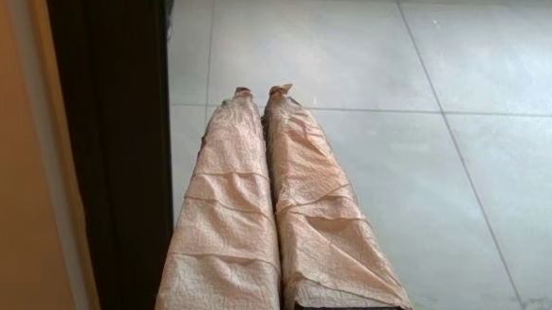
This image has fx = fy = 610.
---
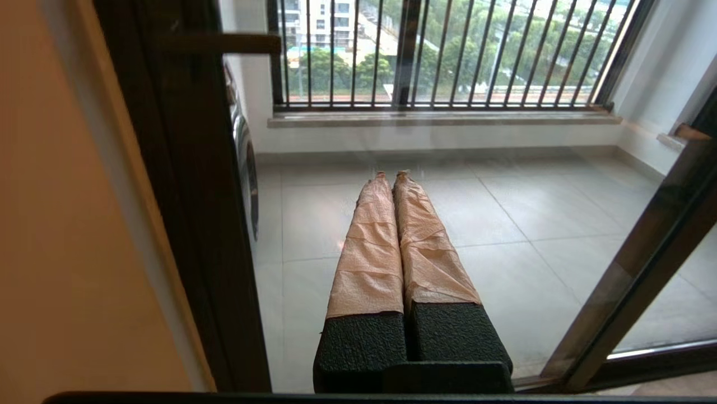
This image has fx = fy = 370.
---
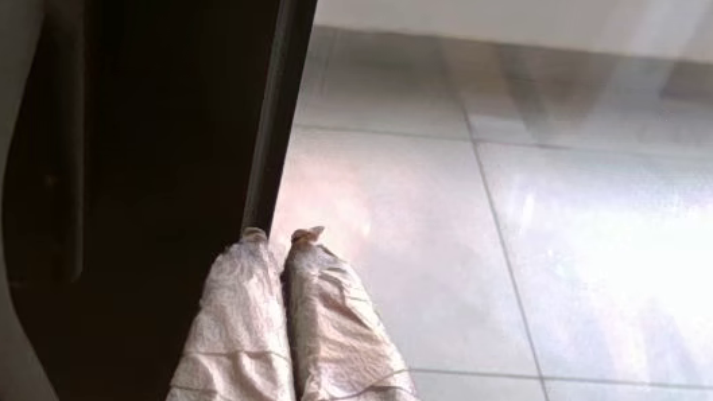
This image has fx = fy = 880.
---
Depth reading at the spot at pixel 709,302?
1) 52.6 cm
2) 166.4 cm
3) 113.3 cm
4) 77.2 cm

2

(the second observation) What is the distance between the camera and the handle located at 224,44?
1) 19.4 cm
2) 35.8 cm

2

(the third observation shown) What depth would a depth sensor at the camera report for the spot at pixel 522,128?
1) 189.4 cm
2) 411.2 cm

1

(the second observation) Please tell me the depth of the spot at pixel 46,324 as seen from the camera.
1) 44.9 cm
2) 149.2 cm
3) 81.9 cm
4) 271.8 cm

1

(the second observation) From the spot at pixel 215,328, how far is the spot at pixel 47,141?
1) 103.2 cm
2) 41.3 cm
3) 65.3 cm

2

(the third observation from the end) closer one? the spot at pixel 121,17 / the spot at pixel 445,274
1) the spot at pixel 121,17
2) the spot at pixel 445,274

1

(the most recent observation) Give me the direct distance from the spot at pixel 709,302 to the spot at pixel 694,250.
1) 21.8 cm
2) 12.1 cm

2

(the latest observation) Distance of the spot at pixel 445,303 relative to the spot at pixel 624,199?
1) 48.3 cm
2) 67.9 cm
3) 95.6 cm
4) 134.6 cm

1

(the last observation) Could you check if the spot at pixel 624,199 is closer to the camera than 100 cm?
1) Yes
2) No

2

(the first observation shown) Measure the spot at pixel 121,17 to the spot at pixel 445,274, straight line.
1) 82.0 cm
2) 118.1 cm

1

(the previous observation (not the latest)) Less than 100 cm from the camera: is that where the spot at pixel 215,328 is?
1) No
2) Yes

2

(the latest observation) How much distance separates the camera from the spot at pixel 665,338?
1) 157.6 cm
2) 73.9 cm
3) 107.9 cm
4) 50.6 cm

1

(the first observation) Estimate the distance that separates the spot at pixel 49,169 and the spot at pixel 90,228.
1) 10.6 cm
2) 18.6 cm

2

